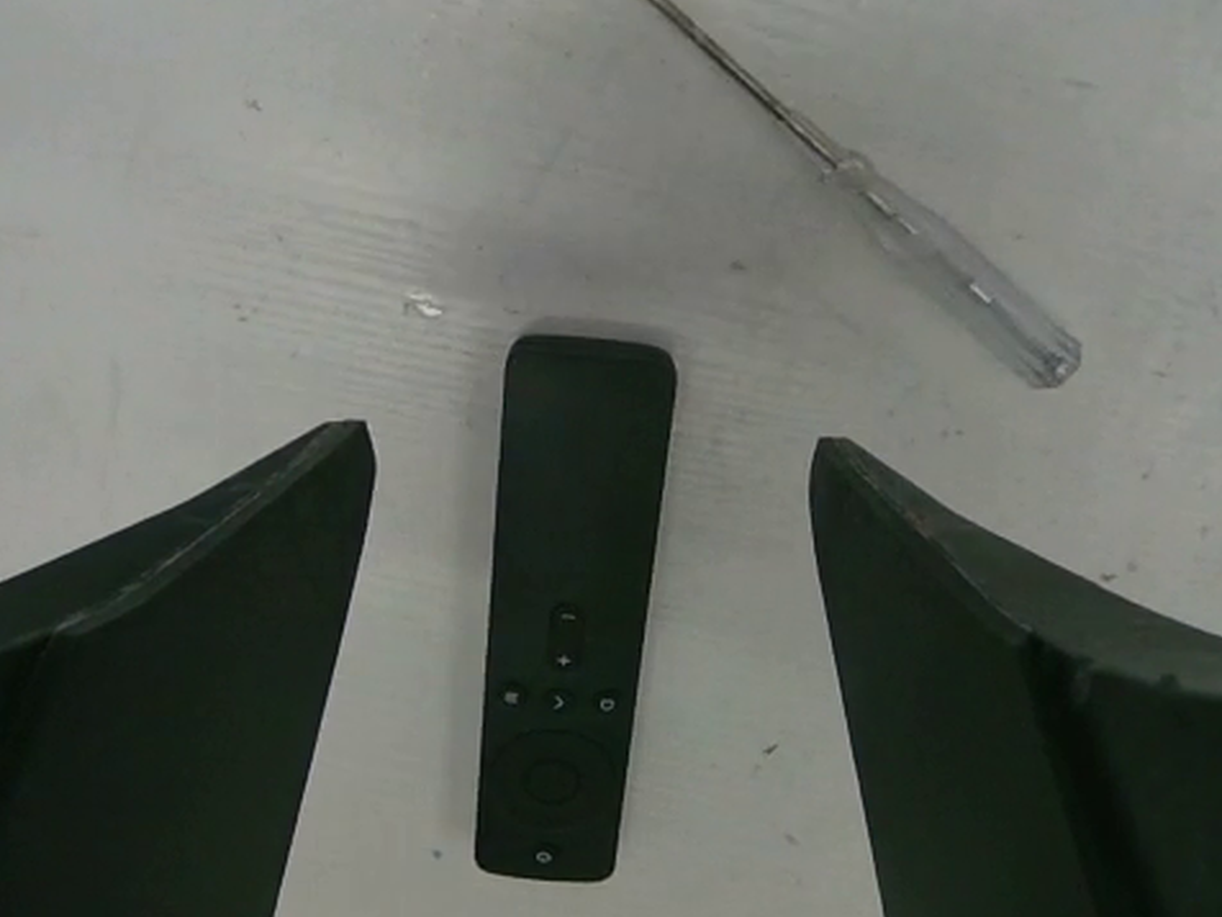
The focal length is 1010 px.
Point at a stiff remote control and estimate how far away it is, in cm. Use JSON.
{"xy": [589, 401], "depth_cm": 22.4}
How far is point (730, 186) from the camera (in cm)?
22.0
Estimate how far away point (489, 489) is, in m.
0.245
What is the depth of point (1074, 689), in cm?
6.3
